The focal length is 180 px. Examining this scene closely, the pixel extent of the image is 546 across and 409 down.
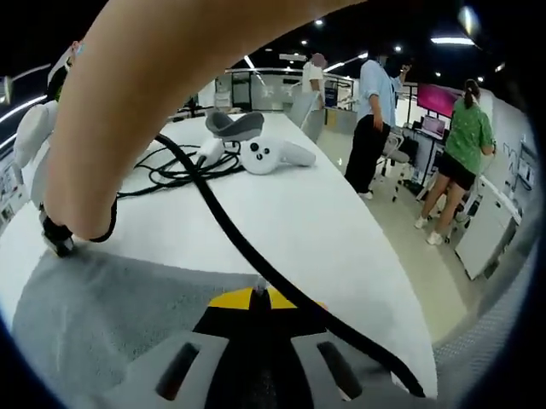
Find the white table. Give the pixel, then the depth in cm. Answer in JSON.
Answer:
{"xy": [299, 221], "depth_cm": 20.0}

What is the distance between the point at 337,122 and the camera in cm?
446.4

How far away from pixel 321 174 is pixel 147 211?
0.939 feet

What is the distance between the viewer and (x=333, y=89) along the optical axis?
15.102ft

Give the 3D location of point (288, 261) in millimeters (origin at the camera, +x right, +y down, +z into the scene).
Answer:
(19, 47, 153)

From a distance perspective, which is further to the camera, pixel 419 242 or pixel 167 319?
pixel 419 242

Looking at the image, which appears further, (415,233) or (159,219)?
(415,233)

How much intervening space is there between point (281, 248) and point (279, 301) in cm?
7.7

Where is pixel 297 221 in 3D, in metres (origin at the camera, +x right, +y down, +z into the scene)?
(0.033, 0.016, 0.200)

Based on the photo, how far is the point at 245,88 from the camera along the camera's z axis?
194.21 inches

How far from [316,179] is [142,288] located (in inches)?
11.09

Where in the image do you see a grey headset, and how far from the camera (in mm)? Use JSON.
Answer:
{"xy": [235, 125], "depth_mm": 400}

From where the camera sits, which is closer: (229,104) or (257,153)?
(257,153)

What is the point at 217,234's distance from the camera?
0.584ft

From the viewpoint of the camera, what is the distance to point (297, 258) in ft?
0.51

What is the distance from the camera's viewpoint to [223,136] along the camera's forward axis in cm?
41.3

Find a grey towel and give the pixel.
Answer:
(119, 315)

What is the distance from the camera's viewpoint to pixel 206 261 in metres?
0.15

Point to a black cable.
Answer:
(226,226)

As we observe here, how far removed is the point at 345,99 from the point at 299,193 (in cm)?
606.0

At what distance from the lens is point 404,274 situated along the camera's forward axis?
5.14 inches
